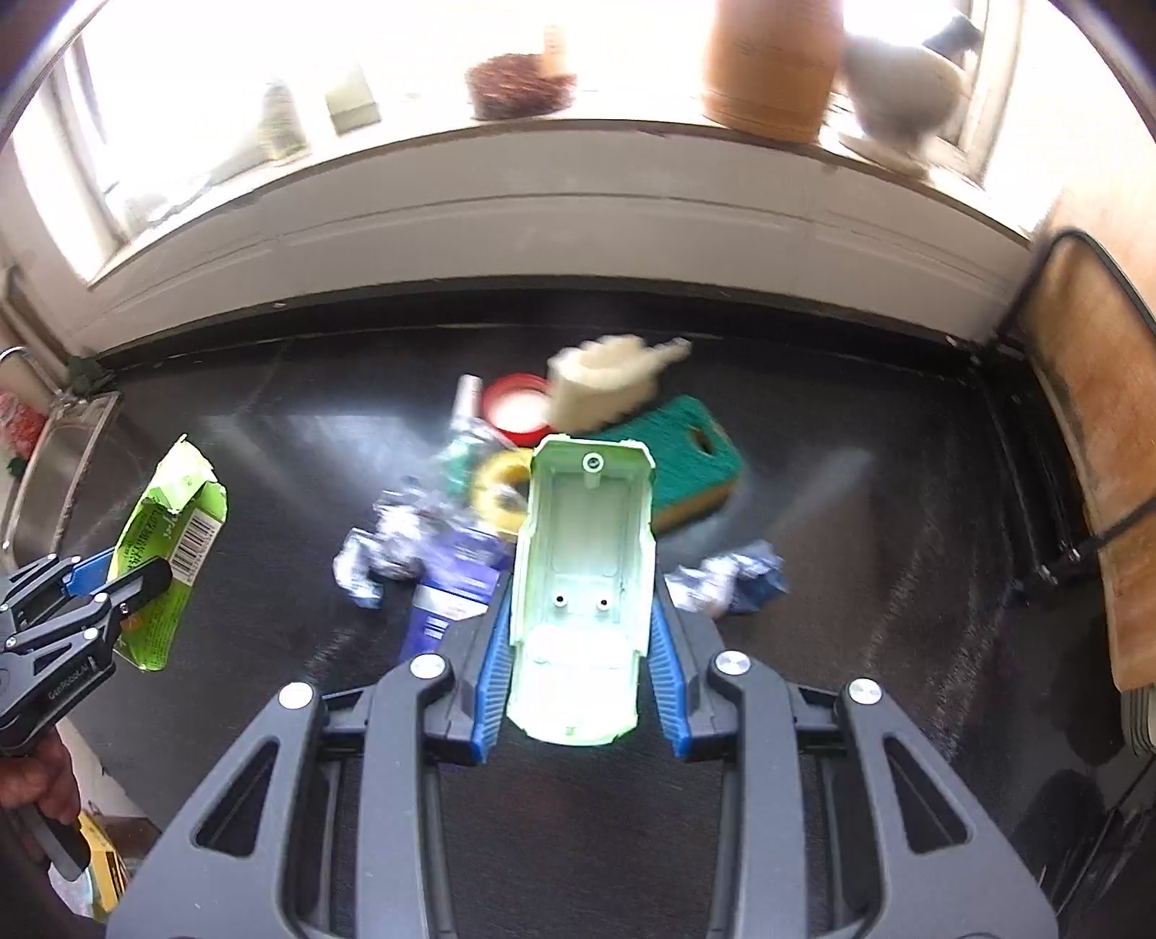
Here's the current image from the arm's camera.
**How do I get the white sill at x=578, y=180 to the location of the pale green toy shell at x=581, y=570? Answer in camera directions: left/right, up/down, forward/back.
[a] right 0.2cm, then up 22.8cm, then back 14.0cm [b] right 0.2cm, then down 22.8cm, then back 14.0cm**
b

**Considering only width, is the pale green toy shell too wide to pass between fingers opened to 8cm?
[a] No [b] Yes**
a

